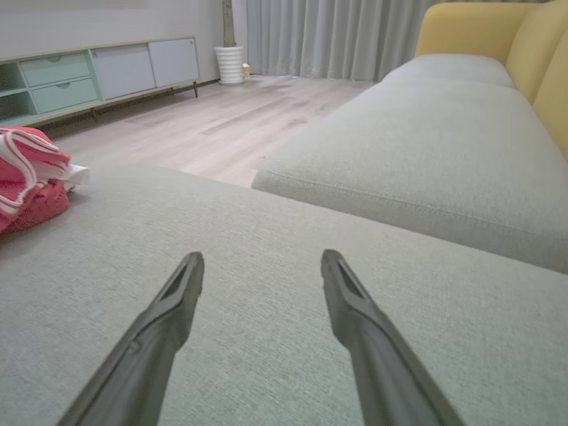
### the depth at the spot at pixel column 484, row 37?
216 cm

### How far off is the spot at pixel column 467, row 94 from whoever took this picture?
96 cm

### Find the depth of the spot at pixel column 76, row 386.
17 cm

